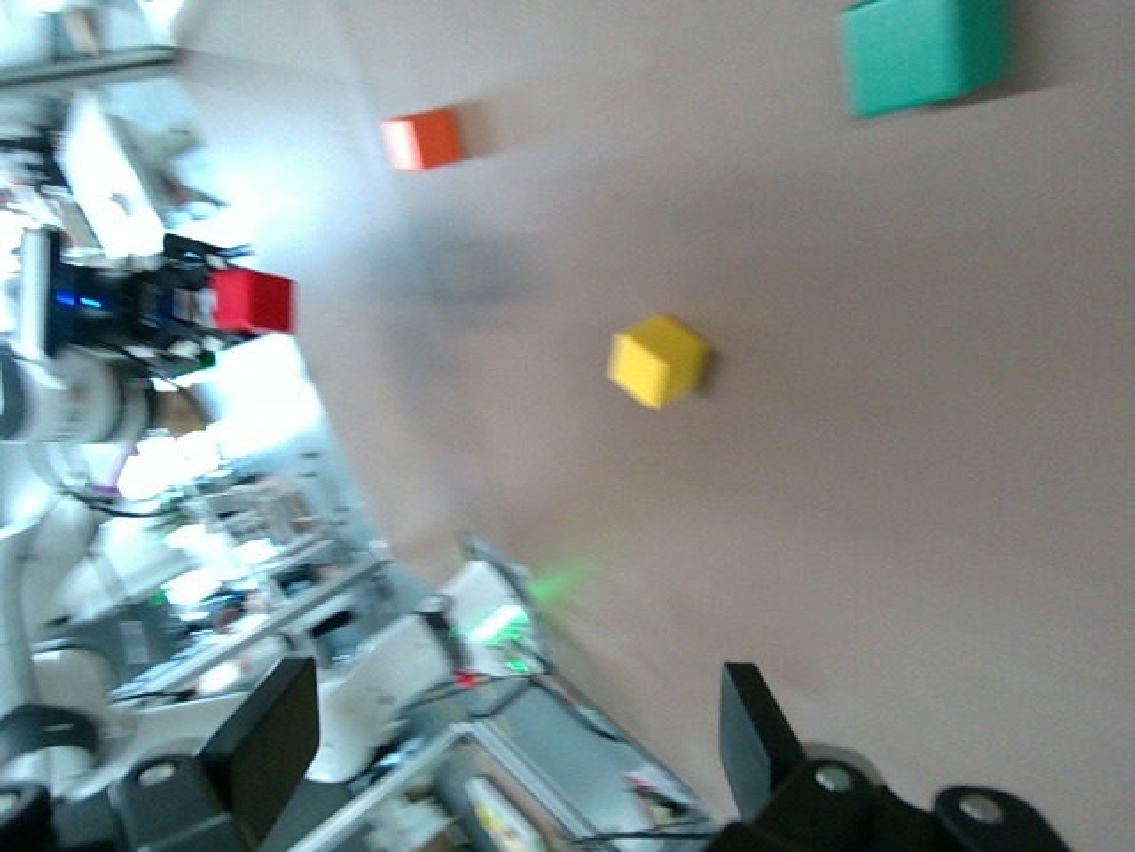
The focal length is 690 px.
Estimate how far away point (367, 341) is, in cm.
113.9
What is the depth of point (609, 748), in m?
1.10
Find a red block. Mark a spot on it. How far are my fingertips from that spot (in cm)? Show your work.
Where the fingertips would meet: at (526, 678), depth ≈ 16.4 cm
Red block: at (422, 141), depth ≈ 66.3 cm
Forward = object depth − fingertip depth = 66.3 − 16.4 = 49.9 cm
Right of the fingertips ≈ -13.4 cm
Down from the fingertips ≈ -33.9 cm
Straight-line distance = √(forward² + right² + down²) = √(49.9² + (-13.4)² + (-33.9)²) = 61.8 cm
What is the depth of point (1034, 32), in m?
0.30
